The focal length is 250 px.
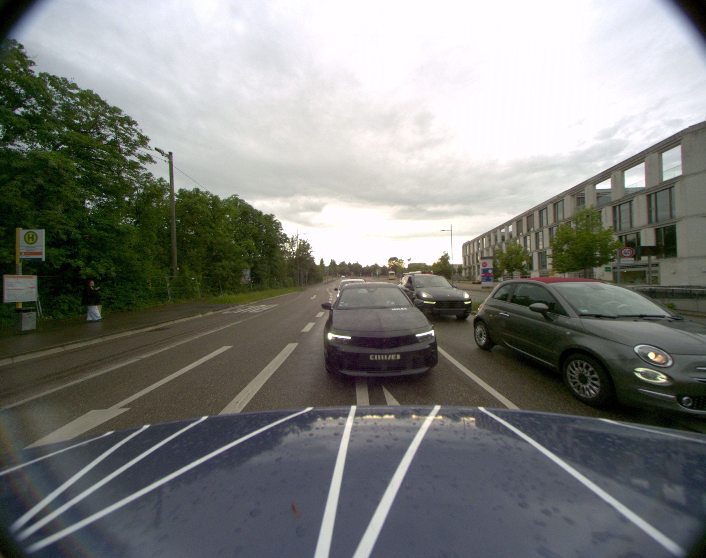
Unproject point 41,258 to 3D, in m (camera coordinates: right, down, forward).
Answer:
(-9.83, -0.73, 7.80)

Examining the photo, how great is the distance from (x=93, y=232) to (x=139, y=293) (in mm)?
4102

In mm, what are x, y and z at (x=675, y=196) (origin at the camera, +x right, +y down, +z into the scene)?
(32140, -8522, 24839)

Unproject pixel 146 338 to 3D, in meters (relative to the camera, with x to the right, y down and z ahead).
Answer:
(-6.92, 1.90, 8.26)

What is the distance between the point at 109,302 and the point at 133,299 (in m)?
1.11

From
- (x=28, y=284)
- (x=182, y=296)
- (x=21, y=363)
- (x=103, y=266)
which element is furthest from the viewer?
(x=182, y=296)

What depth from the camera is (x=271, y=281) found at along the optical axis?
39.4 m

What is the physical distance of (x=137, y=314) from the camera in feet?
43.3

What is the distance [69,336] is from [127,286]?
7.67 metres

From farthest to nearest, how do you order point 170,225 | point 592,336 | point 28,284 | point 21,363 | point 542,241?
point 542,241
point 170,225
point 28,284
point 21,363
point 592,336

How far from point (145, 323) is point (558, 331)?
1360 cm

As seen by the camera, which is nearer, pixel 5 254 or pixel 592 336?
pixel 592 336

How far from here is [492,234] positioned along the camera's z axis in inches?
2705

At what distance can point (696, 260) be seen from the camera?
23.4 meters

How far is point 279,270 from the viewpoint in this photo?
40.6 m

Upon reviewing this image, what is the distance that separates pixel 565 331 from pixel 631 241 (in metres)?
46.5

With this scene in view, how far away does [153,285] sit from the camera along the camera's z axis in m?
15.8

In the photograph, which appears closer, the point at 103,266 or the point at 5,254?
the point at 5,254

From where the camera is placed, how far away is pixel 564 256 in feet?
59.5

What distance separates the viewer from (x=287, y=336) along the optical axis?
7544mm

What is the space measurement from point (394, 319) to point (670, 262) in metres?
38.0

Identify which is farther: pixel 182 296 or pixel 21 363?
pixel 182 296

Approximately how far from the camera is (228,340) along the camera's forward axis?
7449 mm
